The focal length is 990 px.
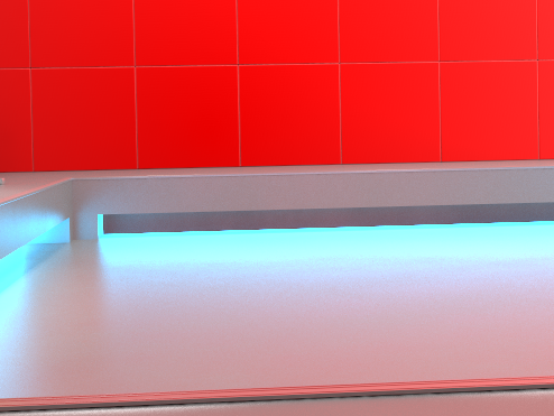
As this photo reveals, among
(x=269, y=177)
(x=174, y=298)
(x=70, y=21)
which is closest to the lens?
(x=174, y=298)

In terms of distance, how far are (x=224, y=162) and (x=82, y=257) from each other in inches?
59.3

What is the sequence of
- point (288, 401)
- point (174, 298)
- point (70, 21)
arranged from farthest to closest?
point (70, 21)
point (174, 298)
point (288, 401)

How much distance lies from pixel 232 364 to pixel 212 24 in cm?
321

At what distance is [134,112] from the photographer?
4.82 meters

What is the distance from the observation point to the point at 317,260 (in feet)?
10.7

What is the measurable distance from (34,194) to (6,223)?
449mm

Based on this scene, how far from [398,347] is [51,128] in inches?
126

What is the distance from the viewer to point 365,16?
4.86 meters

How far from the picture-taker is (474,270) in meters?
2.95

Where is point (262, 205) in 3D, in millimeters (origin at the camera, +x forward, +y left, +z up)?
(4098, 57, 10)

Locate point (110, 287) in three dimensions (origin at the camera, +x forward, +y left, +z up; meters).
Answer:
(2.79, 0.46, -0.22)

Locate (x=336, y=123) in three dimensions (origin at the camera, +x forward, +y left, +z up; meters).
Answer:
(4.89, -0.30, 0.42)

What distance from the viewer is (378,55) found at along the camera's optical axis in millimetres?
4882

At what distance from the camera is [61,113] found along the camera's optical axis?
4797 millimetres

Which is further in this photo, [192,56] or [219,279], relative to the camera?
[192,56]

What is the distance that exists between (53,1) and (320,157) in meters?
1.50

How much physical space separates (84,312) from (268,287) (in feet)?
1.77

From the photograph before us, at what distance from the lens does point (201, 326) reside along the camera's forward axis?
221cm

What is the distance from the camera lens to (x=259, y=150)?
4878 mm

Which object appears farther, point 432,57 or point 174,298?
point 432,57

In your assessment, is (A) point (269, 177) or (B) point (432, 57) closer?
(A) point (269, 177)

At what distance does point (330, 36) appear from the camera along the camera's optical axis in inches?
191
